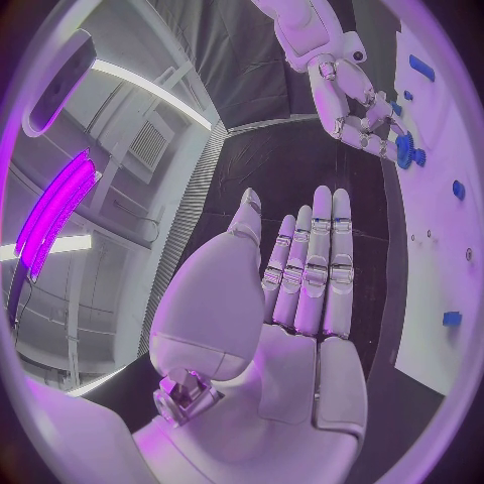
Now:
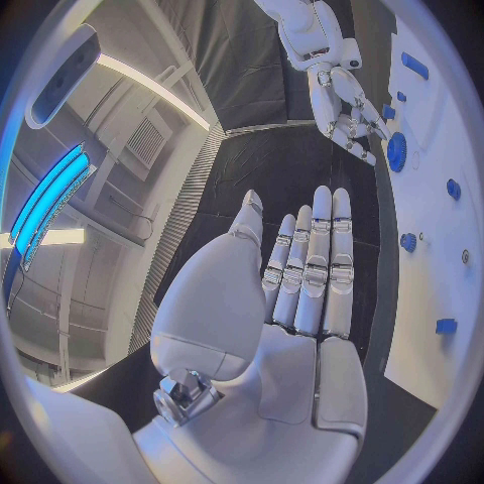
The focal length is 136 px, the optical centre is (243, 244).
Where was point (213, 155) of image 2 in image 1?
[216, 155]
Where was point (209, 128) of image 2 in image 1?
[211, 127]
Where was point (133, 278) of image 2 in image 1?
[141, 281]
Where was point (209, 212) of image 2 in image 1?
[214, 211]
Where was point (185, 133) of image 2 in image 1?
[187, 134]
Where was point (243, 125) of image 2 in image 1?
[246, 122]
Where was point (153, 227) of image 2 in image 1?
[159, 229]
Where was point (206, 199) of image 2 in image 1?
[211, 198]
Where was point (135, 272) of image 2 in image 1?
[143, 275]
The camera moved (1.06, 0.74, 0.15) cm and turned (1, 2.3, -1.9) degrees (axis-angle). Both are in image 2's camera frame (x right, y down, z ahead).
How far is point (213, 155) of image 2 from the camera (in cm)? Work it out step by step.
Same point in image 1: (216, 155)
Lens distortion: too large to triangulate
Depth ≈ 137.9 cm
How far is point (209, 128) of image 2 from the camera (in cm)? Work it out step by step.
Same point in image 1: (211, 127)
Lens distortion: too large to triangulate
Depth ≈ 171.4 cm
